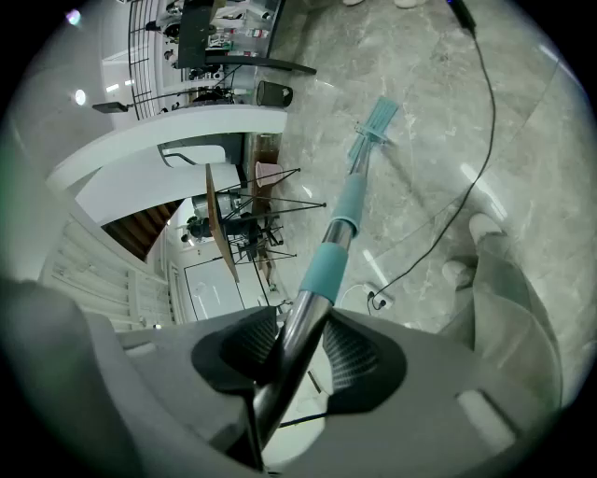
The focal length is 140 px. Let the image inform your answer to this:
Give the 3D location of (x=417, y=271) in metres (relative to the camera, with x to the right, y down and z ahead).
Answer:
(0.535, 0.154, 0.526)

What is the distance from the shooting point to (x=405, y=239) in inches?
21.88

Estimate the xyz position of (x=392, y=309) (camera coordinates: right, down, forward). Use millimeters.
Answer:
(524, 410, 669)

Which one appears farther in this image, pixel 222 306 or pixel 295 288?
pixel 222 306

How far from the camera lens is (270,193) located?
1954 mm

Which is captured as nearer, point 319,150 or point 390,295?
point 390,295

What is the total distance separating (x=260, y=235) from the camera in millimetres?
2172

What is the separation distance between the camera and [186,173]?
4.930 feet

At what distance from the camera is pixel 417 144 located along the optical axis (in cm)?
39.5

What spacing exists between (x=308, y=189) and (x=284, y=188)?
0.51m

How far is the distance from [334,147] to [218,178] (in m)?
1.61

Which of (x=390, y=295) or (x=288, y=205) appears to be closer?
(x=390, y=295)

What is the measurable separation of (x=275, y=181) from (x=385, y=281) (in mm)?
1382

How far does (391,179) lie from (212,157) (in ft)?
6.53

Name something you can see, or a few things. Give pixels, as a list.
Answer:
- teal collar [328,266]

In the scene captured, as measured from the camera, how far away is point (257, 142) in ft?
4.07

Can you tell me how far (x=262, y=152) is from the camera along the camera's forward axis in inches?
53.77

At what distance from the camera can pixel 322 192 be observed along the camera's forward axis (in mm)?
1005
